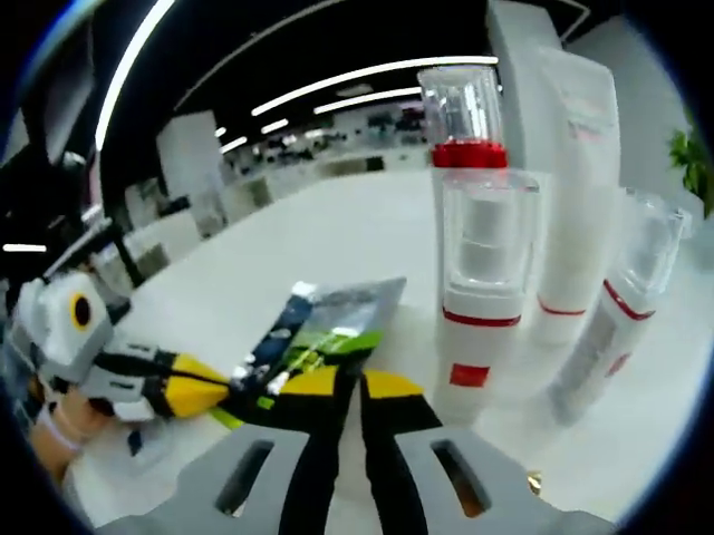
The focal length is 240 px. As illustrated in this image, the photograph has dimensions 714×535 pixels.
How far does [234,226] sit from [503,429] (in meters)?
0.694

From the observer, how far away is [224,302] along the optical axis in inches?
10.24

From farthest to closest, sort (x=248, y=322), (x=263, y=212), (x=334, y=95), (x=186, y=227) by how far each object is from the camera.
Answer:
(x=334, y=95), (x=186, y=227), (x=263, y=212), (x=248, y=322)

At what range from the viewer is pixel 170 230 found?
1.526 m

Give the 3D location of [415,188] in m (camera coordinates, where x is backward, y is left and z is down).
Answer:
(-0.556, -0.153, -0.195)

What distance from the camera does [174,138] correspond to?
2731 mm

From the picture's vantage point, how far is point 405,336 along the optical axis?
16.9cm

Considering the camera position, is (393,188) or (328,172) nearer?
(393,188)

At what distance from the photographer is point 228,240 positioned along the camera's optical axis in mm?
496

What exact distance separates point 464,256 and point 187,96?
15.327ft

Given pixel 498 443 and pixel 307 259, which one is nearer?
pixel 498 443

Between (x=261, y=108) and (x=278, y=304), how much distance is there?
5.083m

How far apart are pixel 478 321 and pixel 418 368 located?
0.308 ft

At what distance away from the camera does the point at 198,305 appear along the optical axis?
0.264 meters

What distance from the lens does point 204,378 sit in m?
0.134

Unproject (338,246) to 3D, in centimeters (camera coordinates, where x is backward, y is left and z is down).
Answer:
(-33.0, 2.2, -2.8)

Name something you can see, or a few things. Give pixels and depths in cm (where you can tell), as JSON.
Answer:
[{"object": "red-banded bottle", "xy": [463, 123], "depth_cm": 8.2}, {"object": "small bottle", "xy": [619, 324]}, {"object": "green sachet", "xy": [324, 340], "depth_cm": 17.3}, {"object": "clear-capped pump bottle", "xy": [485, 290]}, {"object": "white tube", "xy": [580, 201]}]

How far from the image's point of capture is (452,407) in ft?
0.302
